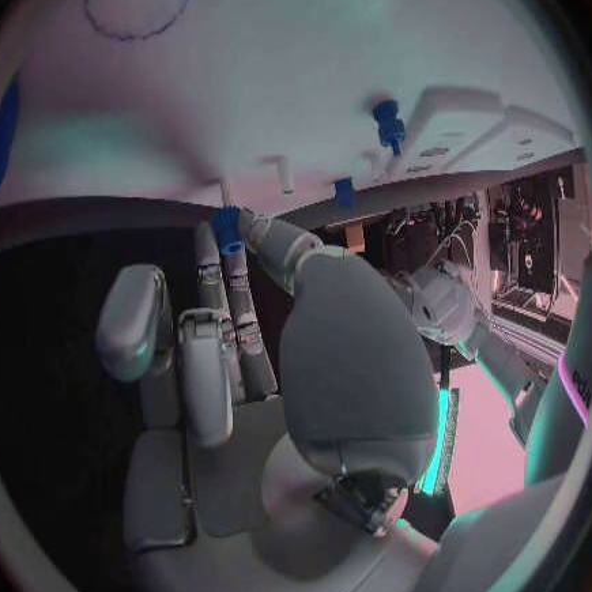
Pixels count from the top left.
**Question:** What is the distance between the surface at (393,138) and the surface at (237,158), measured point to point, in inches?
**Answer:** Approximately 3.4 inches.

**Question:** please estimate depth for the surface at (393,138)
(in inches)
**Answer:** I'd estimate 2.8 inches.

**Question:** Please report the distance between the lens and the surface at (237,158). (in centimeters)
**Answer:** Maybe 9.2 centimeters.

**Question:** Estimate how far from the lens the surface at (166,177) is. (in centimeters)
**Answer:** The camera is 7.9 centimeters from the surface at (166,177).

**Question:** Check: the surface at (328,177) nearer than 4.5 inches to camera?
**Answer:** no

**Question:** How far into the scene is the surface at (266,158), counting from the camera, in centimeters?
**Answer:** It's roughly 10.2 centimeters from the lens.

